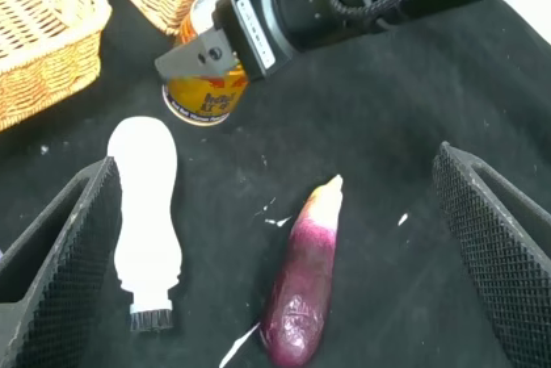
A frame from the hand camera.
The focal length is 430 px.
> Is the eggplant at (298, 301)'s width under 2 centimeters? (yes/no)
No.
